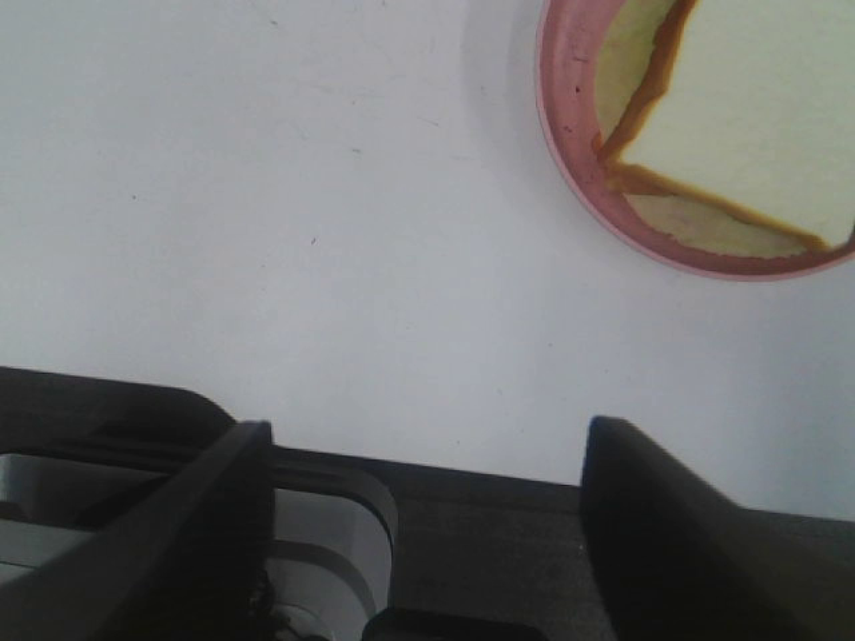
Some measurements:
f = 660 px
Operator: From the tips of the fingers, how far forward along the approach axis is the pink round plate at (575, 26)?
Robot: The pink round plate at (575, 26): 279 millimetres.
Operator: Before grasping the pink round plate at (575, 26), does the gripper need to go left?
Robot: No
